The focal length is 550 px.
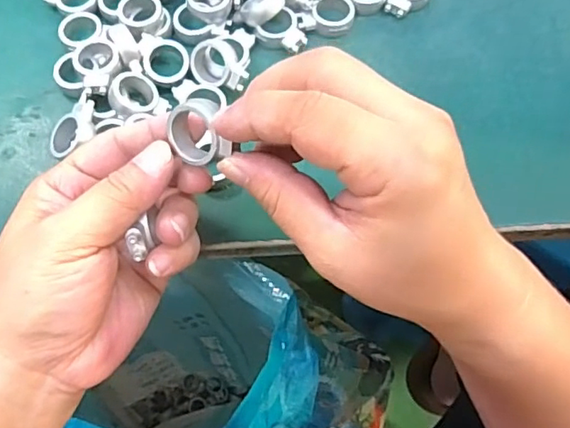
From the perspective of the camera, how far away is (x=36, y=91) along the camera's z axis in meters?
0.305

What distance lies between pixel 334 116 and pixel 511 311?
0.099 m

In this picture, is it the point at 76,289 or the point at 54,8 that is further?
the point at 54,8

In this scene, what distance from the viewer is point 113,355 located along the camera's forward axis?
0.221m

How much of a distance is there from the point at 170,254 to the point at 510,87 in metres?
0.213

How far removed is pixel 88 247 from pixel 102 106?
0.388ft

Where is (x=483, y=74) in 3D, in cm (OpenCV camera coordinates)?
(11.1, -8.0, 31.6)

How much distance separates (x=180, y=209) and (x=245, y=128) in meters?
0.056

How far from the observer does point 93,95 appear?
11.22 inches

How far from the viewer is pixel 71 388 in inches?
8.46

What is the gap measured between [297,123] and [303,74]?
23mm

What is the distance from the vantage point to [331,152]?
173mm

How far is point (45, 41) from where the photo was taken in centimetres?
31.7

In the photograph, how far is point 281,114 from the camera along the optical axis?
0.585 ft

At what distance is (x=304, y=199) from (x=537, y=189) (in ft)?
0.505

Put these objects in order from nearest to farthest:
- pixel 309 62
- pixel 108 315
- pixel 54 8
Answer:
pixel 309 62 → pixel 108 315 → pixel 54 8

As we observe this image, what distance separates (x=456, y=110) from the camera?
12.13 inches

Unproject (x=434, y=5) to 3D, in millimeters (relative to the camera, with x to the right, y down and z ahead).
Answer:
(89, -127, 332)

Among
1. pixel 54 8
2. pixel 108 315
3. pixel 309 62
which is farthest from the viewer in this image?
pixel 54 8

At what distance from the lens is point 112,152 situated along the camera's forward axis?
225 millimetres

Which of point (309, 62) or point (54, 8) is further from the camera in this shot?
point (54, 8)

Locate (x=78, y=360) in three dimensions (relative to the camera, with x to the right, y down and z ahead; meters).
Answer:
(-0.081, 0.056, 0.210)
